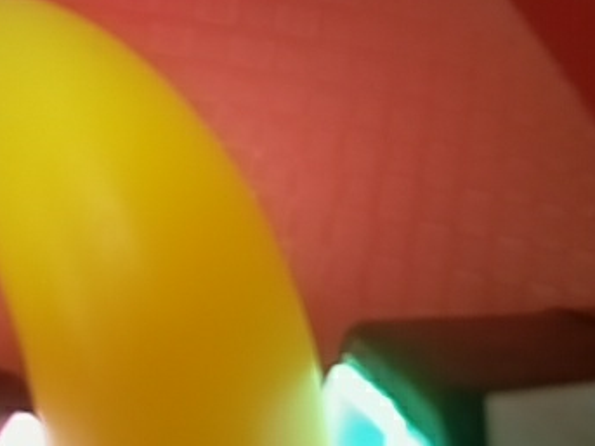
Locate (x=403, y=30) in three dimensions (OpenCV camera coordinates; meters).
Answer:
(0.021, -0.039, 0.118)

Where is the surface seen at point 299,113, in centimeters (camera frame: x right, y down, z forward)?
(0.1, -2.1, 11.3)

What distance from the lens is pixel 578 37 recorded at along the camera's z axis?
120mm

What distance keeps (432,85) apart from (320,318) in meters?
0.051

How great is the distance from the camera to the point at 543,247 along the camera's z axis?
0.121 metres

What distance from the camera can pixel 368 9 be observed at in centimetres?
11.7

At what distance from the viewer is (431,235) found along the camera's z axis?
4.58 inches

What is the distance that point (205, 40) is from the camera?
11.0 centimetres

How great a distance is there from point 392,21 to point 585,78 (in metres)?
0.041

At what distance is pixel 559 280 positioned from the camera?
0.121 m

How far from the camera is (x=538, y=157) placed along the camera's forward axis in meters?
0.122

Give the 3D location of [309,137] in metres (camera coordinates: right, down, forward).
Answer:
(0.003, -0.016, 0.113)

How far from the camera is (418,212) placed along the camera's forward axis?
0.116m

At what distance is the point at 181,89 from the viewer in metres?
0.108
